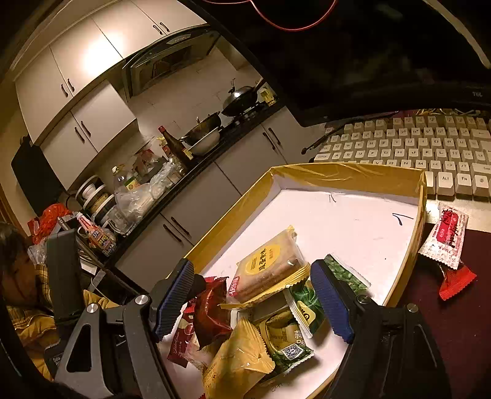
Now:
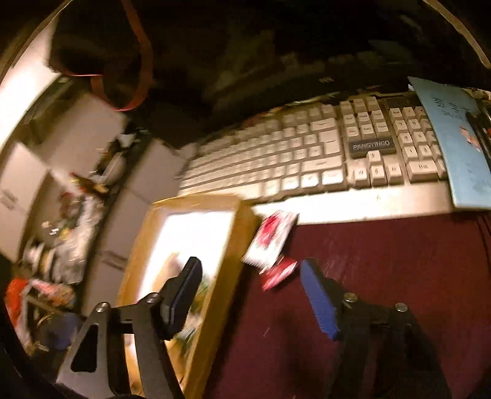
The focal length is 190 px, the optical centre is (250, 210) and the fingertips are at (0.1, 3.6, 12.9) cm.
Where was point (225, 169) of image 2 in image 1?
[382, 150]
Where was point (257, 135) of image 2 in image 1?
[417, 126]
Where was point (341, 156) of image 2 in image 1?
out of view
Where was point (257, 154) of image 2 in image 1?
[421, 143]
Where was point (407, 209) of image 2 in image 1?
out of view
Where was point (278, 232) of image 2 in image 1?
[457, 231]
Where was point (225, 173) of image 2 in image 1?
[382, 154]
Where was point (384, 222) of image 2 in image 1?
out of view
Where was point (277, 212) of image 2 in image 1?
[450, 209]
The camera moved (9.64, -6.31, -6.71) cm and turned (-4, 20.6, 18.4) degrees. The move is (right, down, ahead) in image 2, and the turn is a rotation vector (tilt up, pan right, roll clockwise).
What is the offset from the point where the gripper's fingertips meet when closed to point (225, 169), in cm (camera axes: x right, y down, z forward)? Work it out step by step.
Match in image 1: (382, 150)
Lens distortion: too large to triangulate
Estimated depth ≈ 28.6 cm
Right of the camera = (x − centre x) × depth / focal length = (225 − 250) × 28.6 / 190 = -3.8 cm
Down from the camera = (y − centre y) × depth / focal length = (169 − 210) × 28.6 / 190 = -6.2 cm
From the fingertips = (right, down, depth) − fingertips = (-3.8, -6.2, 28.6) − (0.1, 3.6, 12.9) = (-3.9, -9.8, 15.7) cm
Between the fingers? no
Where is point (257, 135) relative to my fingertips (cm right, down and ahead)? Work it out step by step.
Match in image 1: (417, 126)
Lens distortion: too large to triangulate
Estimated depth ≈ 26.9 cm
Right of the camera ≈ 1.0 cm
Down from the camera ≈ -11.2 cm
From the fingertips = (right, down, depth) − fingertips = (1.0, -11.2, 26.9) − (0.1, 3.6, 12.9) = (0.9, -14.8, 14.0) cm
Between the fingers? no
